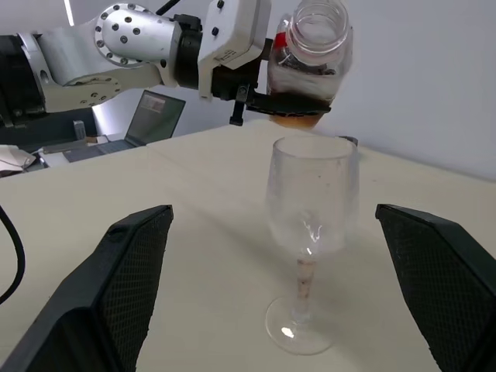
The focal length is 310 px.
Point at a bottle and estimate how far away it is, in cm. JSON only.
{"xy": [312, 46], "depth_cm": 21.3}
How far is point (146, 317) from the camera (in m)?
0.076
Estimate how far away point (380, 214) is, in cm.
10.5
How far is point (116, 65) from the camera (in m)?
0.258
